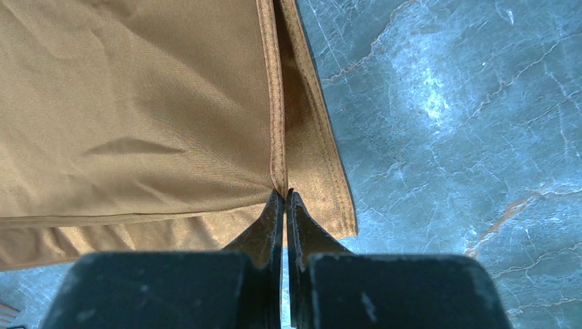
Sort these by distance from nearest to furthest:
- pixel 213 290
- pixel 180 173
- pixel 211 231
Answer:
pixel 213 290, pixel 180 173, pixel 211 231

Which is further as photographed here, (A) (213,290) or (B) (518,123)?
(B) (518,123)

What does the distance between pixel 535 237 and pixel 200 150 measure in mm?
193

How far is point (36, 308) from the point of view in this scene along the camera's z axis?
33.5 centimetres

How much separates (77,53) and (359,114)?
167 millimetres

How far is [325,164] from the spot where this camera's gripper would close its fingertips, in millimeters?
34

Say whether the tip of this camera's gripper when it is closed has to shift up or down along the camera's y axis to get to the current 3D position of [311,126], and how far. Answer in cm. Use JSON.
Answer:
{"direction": "up", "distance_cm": 3.8}

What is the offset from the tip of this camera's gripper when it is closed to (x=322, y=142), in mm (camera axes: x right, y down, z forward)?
(20, -30, 14)

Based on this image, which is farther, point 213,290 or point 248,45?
point 248,45

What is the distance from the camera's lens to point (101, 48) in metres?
0.167

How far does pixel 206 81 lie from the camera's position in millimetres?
159

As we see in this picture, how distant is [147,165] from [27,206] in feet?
0.412

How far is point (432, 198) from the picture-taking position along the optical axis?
166 mm

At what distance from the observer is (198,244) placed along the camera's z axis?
0.213 meters

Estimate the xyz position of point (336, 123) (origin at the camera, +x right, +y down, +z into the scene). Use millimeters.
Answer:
(26, -23, 161)

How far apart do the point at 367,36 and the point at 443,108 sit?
0.051 m

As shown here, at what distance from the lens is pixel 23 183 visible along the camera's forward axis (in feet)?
0.713

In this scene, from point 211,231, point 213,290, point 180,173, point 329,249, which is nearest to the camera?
point 213,290

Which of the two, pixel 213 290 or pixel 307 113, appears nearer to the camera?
pixel 213 290

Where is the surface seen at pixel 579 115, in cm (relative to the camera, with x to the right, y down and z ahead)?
(13.1, -2.3, 13.3)

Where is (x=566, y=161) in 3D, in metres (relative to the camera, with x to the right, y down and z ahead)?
(0.134, -0.002, 0.142)

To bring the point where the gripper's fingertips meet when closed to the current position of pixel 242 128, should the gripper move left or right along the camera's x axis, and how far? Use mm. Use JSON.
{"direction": "left", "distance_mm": 24}

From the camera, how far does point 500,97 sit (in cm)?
13.7

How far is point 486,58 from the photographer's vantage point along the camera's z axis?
0.433 feet

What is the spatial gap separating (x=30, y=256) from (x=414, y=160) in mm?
328

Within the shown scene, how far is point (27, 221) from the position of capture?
0.236 metres

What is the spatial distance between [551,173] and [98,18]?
249 mm
